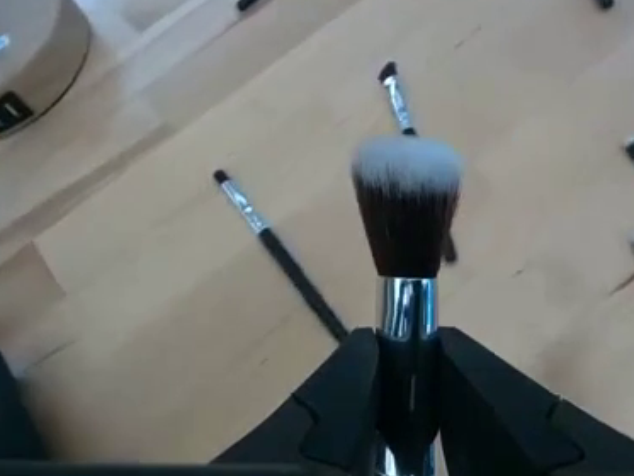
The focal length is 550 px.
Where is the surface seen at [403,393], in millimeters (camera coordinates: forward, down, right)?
(94, 27, 15)

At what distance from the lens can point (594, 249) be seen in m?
0.26

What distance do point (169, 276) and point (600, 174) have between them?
9.17 inches

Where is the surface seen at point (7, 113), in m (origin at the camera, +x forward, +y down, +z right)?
(0.356, -0.079, -0.196)

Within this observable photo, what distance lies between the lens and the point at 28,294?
0.31 metres

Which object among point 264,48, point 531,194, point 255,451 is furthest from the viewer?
point 264,48

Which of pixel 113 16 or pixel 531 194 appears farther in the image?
pixel 113 16

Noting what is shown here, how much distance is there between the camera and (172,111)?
0.35 m

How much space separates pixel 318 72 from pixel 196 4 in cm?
11.5

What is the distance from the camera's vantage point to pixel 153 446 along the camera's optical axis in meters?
0.26

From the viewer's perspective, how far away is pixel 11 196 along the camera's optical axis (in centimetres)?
34.4

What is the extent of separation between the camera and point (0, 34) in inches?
14.23

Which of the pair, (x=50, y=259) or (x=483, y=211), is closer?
(x=483, y=211)

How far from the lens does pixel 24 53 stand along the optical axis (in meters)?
0.35

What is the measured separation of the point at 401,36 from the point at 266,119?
0.329ft

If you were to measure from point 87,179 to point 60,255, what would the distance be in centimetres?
5.1

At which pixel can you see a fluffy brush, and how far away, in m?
(408, 218), 0.091 m

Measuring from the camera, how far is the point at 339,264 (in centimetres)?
28.3
